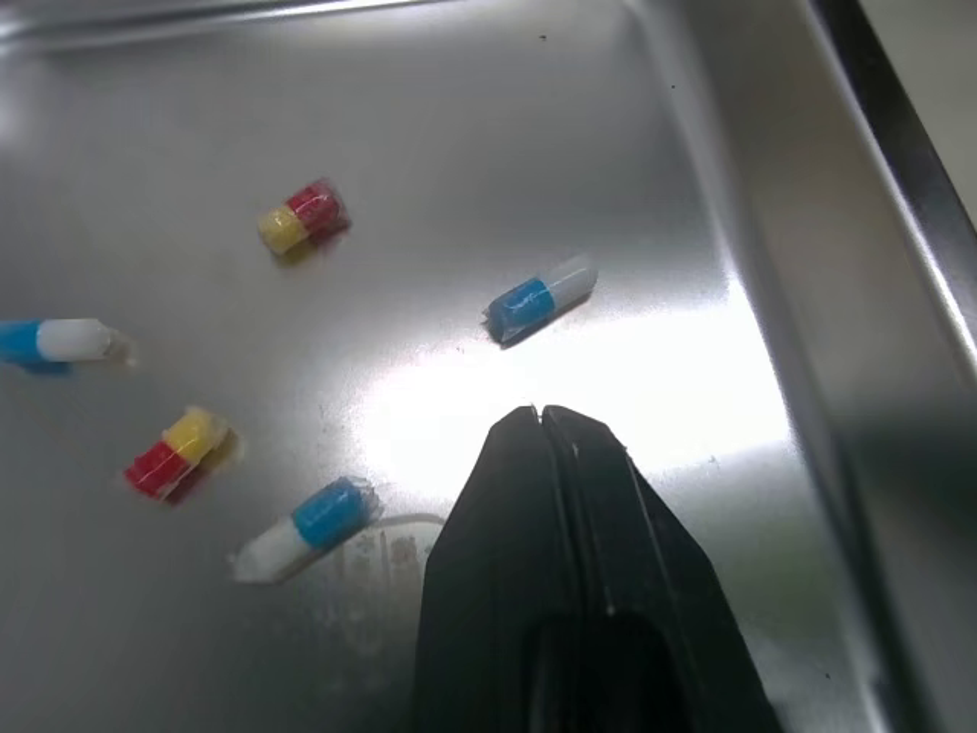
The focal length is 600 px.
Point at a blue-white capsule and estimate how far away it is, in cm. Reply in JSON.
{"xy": [547, 293], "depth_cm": 11.0}
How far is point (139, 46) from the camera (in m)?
0.139
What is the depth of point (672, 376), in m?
0.111
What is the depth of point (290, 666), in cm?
9.4
